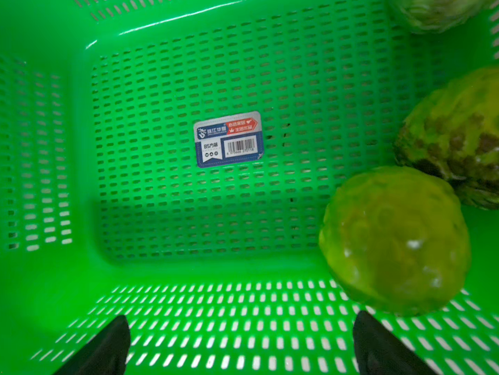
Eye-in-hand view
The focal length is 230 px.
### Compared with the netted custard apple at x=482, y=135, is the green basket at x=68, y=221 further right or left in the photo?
Left

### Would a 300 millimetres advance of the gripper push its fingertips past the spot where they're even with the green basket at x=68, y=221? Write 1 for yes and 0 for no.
1

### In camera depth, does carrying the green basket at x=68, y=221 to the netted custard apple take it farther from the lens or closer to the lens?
Closer

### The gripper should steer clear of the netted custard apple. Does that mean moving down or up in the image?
Down

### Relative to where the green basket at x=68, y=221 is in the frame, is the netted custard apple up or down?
Up

